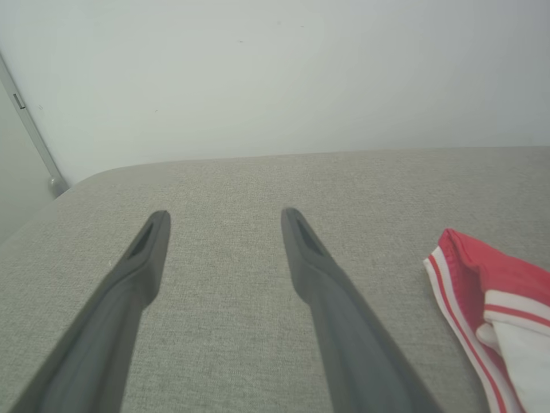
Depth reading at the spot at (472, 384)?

177 mm

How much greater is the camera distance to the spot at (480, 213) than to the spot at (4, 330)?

87 mm

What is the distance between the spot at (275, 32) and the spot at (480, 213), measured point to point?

447 mm

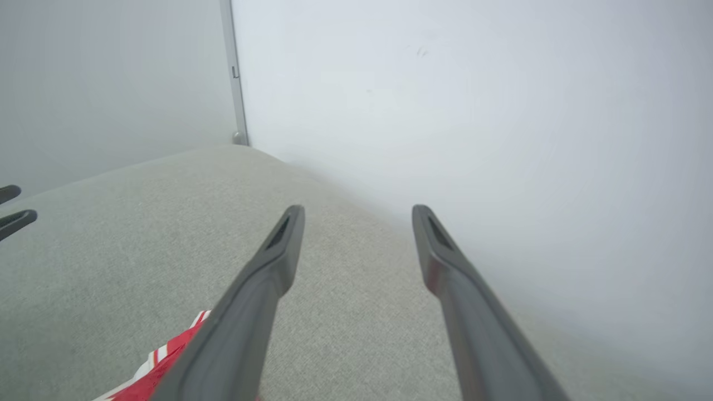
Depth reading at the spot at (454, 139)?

500 mm

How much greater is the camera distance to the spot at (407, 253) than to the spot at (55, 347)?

166 mm

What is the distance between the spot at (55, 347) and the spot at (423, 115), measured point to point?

588 mm

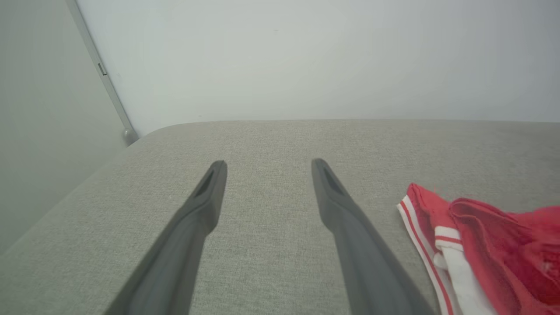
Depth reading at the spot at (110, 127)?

688 mm

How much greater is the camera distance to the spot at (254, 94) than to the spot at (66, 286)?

452 mm

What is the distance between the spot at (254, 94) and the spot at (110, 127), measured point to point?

498 mm

